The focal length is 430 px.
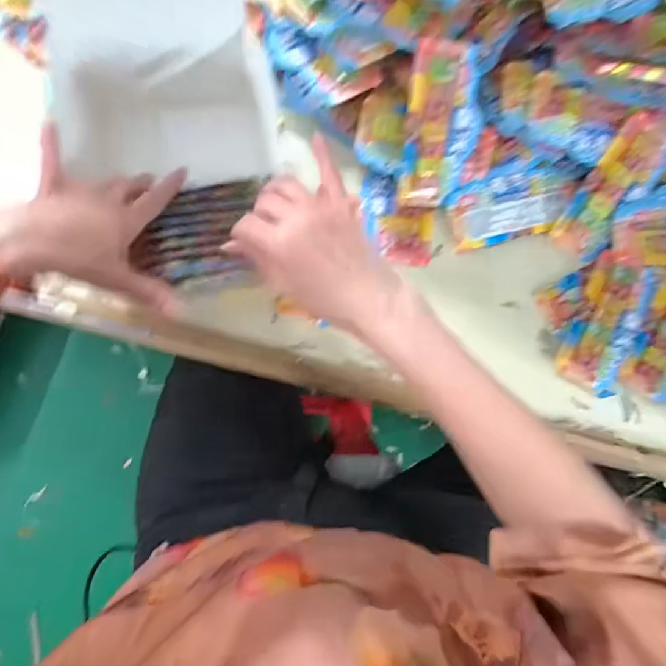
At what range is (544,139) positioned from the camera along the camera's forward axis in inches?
17.99

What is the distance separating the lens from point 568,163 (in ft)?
1.51

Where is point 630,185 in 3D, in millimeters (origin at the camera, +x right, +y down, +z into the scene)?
(312, -155, 453)

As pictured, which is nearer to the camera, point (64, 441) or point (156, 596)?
point (156, 596)

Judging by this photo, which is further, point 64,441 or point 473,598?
point 64,441

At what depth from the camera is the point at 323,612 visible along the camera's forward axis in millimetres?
221

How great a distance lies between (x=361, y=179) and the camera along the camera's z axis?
1.527 feet

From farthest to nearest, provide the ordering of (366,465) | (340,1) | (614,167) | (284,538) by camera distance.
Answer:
(366,465), (614,167), (340,1), (284,538)

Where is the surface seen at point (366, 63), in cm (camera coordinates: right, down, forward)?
(3.2, -25.6, 41.1)

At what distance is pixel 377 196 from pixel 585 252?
23.6 cm

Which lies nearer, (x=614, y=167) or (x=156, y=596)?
(x=156, y=596)

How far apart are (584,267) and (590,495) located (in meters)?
0.29

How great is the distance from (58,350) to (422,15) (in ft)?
3.22

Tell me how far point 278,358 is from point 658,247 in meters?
0.43

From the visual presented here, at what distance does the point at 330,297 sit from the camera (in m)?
0.28

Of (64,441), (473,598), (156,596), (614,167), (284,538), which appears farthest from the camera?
(64,441)

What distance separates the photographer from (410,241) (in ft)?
1.50

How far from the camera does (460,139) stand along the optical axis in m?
0.44

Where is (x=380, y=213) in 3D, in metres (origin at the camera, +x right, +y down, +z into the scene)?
(0.051, -0.129, 0.466)

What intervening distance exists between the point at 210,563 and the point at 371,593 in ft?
0.34

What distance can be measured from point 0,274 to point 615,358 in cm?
53.1

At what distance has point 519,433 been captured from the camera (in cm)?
29.3

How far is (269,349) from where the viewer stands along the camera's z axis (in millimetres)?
432
